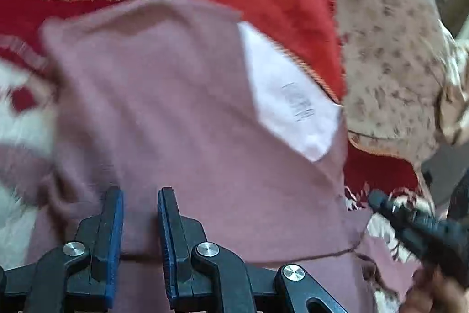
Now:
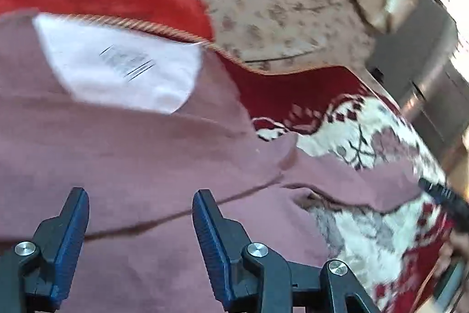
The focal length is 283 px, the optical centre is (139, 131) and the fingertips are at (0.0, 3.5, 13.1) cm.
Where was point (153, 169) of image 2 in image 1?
[292, 210]
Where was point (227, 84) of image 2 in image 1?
[344, 149]
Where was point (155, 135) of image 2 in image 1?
[299, 178]
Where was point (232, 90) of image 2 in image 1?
[344, 155]
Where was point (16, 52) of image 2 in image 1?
[221, 49]
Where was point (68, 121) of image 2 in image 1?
[251, 141]
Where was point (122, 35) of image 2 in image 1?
[300, 75]
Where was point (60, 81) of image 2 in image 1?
[253, 98]
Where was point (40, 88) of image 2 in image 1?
[237, 97]
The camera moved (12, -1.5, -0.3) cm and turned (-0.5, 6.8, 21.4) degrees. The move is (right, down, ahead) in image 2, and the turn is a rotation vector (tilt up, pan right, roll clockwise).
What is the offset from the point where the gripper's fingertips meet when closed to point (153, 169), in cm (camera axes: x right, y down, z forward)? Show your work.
Same point in image 1: (292, 210)
Lens distortion: too large to triangulate
Estimated depth ~ 24.7 cm
Right of the camera = (x - centre x) * depth / focal length = (153 - 139) * 24.7 / 283 = 1.2 cm
Down from the camera = (y - centre y) * depth / focal length = (169 - 131) * 24.7 / 283 = 3.3 cm
Offset = (right, down, depth) - fingertips = (1.2, 3.3, 24.7) - (0.0, 3.5, 13.1) = (1.2, -0.2, 11.6) cm
Would closing now pinch that exact spot? no
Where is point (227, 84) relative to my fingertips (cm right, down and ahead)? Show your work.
Same point in image 1: (344, 149)
Lens distortion: too large to triangulate
Estimated depth ~ 34.4 cm
Right of the camera ~ 11.2 cm
Down from the camera ~ -5.9 cm
Offset = (right, down, depth) - fingertips = (11.2, -5.9, 34.4) - (0.0, 3.5, 13.1) = (11.2, -9.4, 21.3) cm
Would closing now pinch that exact spot? no
